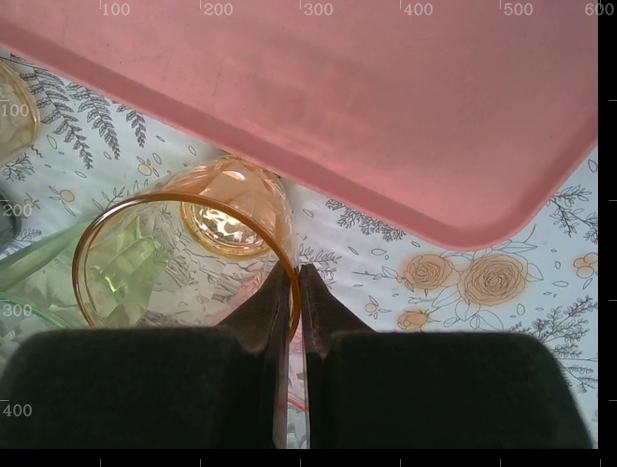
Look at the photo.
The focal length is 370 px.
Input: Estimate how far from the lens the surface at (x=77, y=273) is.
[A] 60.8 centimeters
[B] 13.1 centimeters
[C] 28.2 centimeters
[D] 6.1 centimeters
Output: B
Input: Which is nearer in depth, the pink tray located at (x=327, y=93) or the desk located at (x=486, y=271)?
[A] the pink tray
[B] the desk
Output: A
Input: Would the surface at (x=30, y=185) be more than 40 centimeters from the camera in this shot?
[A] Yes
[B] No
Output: B
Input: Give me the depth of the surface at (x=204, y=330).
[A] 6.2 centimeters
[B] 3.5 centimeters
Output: B
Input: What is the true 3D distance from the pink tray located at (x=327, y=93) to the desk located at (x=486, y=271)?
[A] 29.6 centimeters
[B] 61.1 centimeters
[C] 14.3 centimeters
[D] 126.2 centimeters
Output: C
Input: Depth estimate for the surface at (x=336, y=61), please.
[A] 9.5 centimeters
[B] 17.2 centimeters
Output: B
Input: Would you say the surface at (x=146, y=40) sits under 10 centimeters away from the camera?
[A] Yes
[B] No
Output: B
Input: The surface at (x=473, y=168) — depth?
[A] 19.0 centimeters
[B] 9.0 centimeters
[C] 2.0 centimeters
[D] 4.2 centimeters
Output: A
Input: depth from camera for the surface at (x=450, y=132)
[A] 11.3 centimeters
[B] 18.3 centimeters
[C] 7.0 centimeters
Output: B
